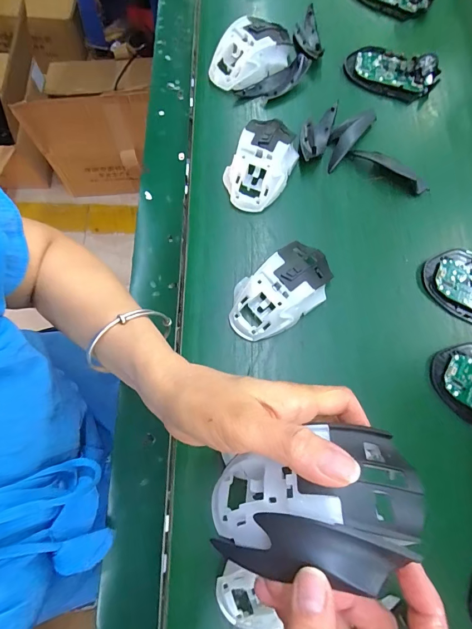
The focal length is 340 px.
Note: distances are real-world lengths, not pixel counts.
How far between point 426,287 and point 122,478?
354 mm

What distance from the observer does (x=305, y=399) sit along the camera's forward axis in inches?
7.81

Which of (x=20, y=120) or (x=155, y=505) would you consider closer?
(x=155, y=505)

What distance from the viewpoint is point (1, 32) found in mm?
1086

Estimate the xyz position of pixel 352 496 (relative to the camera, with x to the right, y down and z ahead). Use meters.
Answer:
(0.059, 0.092, 0.172)

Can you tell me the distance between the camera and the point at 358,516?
0.547 feet

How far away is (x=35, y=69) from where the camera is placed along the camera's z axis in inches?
38.51

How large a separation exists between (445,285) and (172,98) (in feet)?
1.244

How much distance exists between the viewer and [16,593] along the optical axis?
7.96 inches

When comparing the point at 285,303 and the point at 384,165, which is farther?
the point at 384,165

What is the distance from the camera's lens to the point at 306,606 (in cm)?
15.0

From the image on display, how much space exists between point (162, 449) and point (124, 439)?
3.5 centimetres

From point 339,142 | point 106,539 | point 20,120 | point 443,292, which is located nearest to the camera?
point 106,539

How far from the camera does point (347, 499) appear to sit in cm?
17.1

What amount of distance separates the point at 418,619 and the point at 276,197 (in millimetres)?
351

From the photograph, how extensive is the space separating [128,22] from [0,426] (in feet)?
4.807

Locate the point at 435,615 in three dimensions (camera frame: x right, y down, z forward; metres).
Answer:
(0.089, 0.134, 0.152)

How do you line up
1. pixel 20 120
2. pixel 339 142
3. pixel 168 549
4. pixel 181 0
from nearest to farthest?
pixel 168 549 < pixel 339 142 < pixel 181 0 < pixel 20 120

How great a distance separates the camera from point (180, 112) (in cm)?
40.6

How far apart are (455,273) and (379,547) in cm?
30.2

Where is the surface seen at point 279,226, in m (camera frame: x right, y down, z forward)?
(0.048, -0.097, 0.375)

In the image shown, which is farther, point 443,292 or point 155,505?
point 443,292

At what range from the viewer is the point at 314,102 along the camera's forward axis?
0.439 meters
